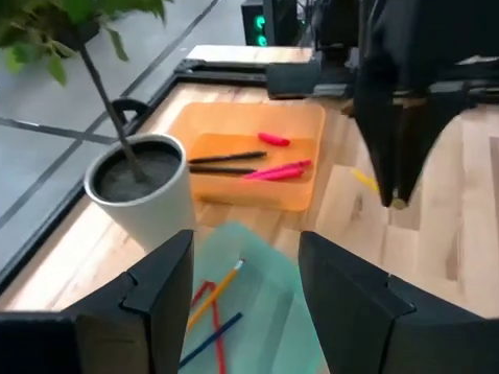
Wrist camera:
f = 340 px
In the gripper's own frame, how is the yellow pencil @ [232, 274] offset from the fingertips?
right by 3mm, down by 206mm, forward by 290mm
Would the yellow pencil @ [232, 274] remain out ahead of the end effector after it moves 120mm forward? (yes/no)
yes
